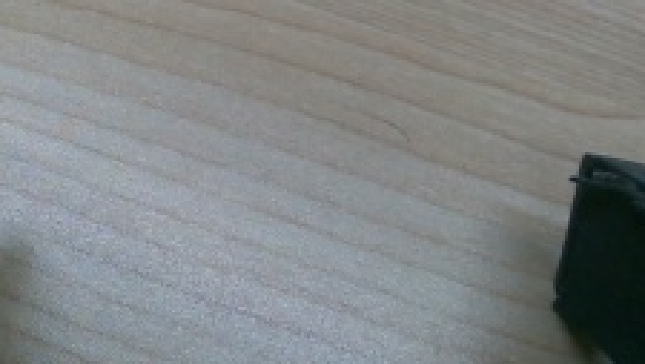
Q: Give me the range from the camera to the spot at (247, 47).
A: Approx. 11.4 cm
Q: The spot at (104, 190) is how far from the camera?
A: Approx. 9.9 cm
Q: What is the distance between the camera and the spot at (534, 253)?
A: Approx. 10.7 cm
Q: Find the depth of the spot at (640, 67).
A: Approx. 12.5 cm
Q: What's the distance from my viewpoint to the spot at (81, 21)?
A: Approx. 11.1 cm
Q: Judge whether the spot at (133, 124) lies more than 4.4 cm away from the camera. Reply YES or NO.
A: YES
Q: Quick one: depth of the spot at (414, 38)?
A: Approx. 12.1 cm
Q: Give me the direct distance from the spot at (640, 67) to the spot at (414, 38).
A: Approx. 4.2 cm
